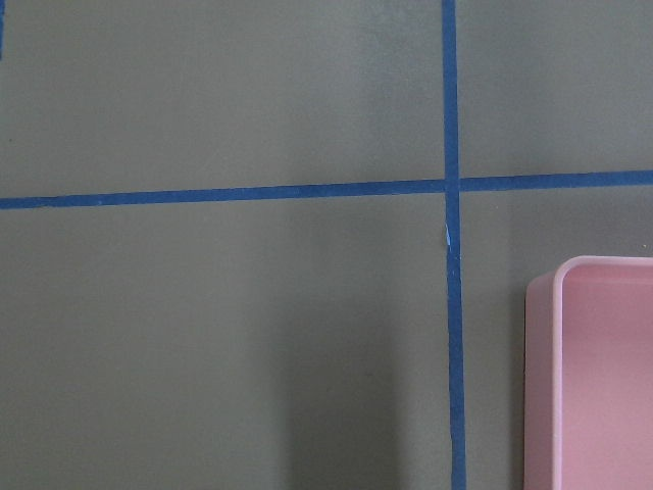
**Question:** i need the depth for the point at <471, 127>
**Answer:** 350 mm

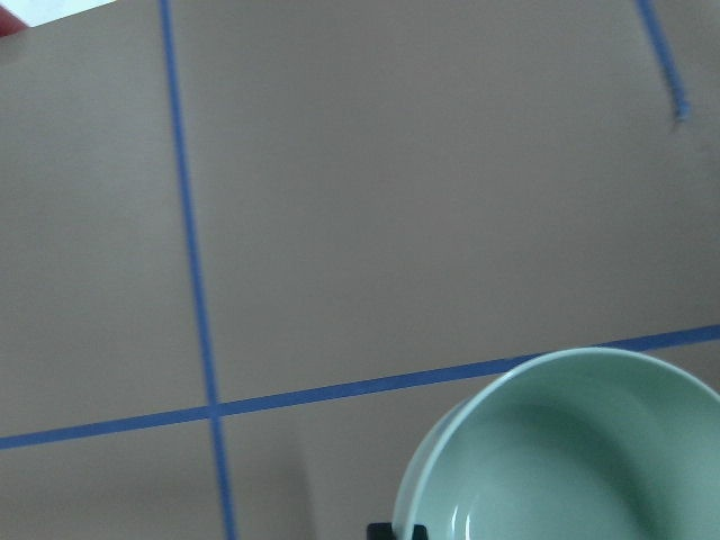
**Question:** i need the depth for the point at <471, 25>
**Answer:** 425 mm

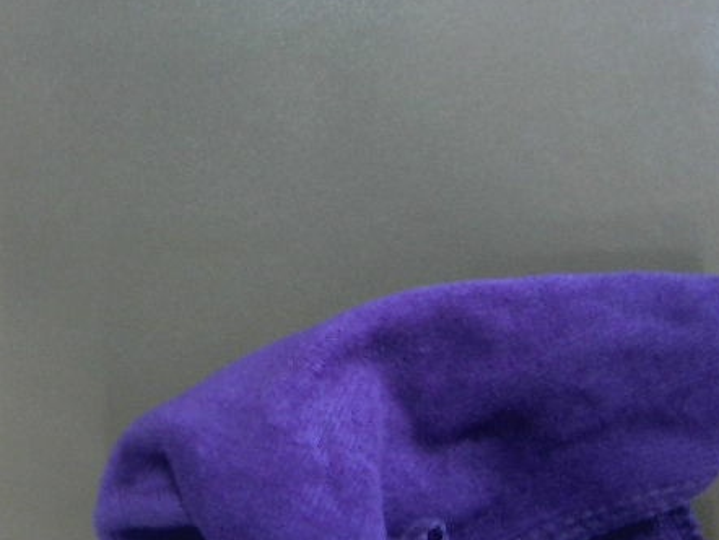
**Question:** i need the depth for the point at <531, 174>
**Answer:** 201 mm

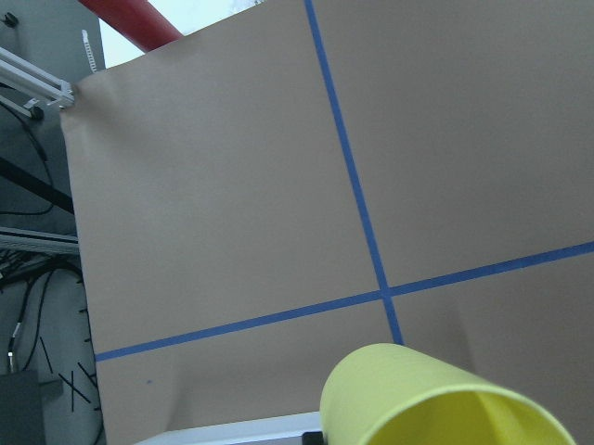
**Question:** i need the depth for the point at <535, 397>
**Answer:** 412 mm

